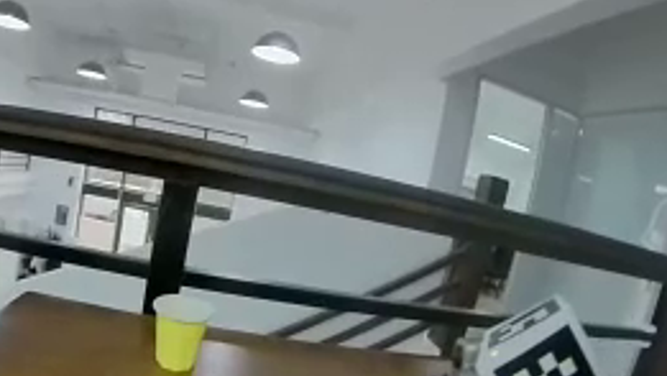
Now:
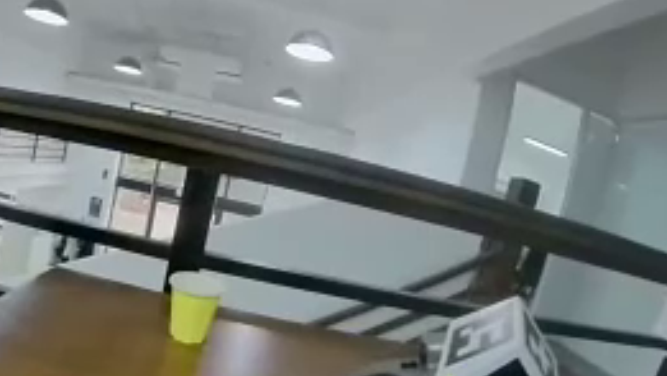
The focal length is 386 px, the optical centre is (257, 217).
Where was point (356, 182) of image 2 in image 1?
[338, 192]
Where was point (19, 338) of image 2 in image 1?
[1, 371]
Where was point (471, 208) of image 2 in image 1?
[451, 213]
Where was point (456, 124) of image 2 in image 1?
[422, 123]
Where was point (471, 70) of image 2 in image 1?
[437, 70]
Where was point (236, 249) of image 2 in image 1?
[209, 261]
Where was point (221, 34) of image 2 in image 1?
[186, 37]
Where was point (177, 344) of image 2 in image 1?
[165, 371]
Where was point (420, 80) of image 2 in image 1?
[385, 81]
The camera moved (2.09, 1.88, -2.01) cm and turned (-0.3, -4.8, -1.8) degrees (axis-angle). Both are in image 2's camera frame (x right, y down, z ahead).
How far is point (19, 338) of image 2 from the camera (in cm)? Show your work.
In image 1: (1, 371)
Lens distortion: too large to triangulate
Estimated depth: about 39.4 cm
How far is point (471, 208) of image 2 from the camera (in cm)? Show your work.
In image 1: (451, 213)
Lens distortion: too large to triangulate
Estimated depth: about 63.7 cm
